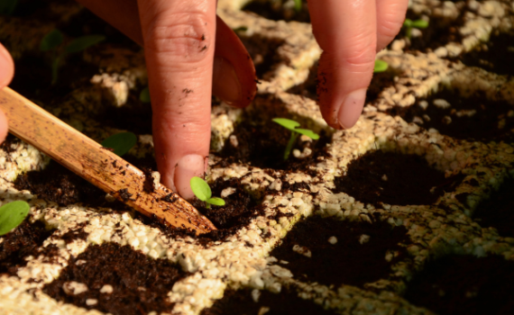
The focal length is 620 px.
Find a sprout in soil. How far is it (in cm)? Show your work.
Pixel: (68, 49)
Edges: (41, 50), (102, 35)
Apparent size = sqrt((102 - 41)^2 + (50 - 35)^2) = 63 px
Actual size: about 2.1 cm
Depth = focal length * actual size / apparent size = 620 * 2.1 / 63 = 20.7 cm
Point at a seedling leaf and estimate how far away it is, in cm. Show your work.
Pixel: (83, 43)
Edges: (66, 49), (105, 36)
Apparent size = sqrt((105 - 66)^2 + (49 - 36)^2) = 41 px
Actual size: about 1.4 cm
Depth = focal length * actual size / apparent size = 620 * 1.4 / 41 = 21.2 cm
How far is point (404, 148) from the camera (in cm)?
19.1
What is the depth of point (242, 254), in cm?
15.9
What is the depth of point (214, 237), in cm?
16.4
